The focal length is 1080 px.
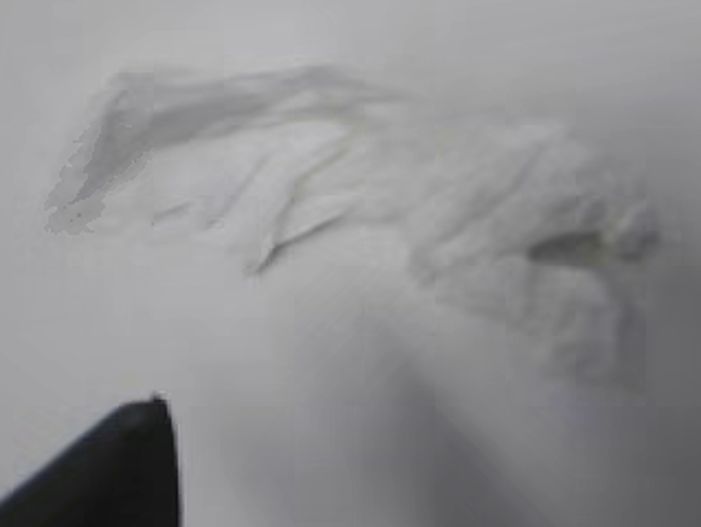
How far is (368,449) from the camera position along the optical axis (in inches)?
9.17

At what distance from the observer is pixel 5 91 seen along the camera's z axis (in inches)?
9.23

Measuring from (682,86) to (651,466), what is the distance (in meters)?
0.08

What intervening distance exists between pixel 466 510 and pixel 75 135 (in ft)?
0.38

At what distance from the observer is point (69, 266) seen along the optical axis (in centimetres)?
23.5

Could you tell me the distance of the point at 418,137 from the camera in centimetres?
22.9

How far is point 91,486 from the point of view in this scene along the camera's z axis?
0.330 ft

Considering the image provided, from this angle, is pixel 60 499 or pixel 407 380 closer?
pixel 60 499

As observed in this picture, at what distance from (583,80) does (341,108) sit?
52 mm

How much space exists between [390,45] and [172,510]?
13.3cm

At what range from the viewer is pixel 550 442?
0.23 meters

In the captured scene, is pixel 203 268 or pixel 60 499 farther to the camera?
pixel 203 268

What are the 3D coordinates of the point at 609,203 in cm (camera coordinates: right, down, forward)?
(5.5, -1.3, 22.7)

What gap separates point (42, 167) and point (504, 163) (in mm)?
98

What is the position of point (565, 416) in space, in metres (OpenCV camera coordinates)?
(0.046, 0.032, 0.229)

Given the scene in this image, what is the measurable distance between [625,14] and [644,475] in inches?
3.85

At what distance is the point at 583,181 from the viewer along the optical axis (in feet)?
0.74

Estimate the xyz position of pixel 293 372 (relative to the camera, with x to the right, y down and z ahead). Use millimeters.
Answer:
(-12, 23, 233)

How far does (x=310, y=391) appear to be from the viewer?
0.23 meters

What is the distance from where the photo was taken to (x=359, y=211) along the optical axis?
0.23 metres
